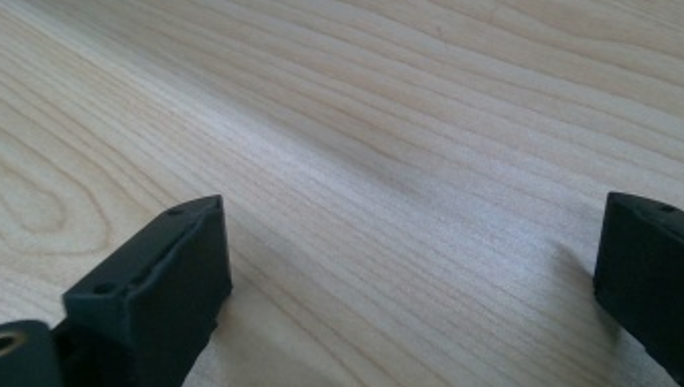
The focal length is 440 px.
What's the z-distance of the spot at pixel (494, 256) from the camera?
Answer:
4.1 inches.
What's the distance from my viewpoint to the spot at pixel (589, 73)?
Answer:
4.9 inches.
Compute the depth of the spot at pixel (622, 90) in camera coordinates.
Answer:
4.8 inches.
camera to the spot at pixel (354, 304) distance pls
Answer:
4.0 inches.
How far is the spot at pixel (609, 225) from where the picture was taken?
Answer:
3.1 inches.
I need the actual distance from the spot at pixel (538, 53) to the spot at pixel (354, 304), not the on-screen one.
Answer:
3.7 inches.
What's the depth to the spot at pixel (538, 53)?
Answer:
5.1 inches.
